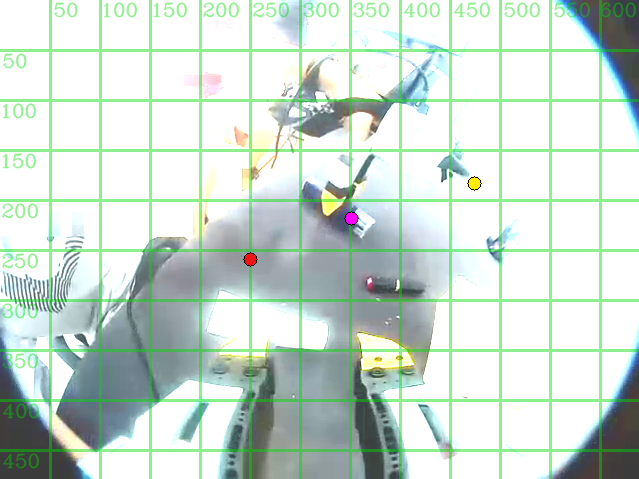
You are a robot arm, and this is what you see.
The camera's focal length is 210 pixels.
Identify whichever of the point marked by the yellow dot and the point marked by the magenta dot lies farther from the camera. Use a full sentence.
Ranking the point marked by the yellow dot and the point marked by the magenta dot by depth, the farther comes out as the point marked by the yellow dot.

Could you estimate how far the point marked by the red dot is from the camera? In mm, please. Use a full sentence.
The scene depth at the point marked by the red dot is 237 mm.

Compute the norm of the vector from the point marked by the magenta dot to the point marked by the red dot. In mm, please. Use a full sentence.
The distance separating the point marked by the magenta dot and the point marked by the red dot is roughly 158 mm.

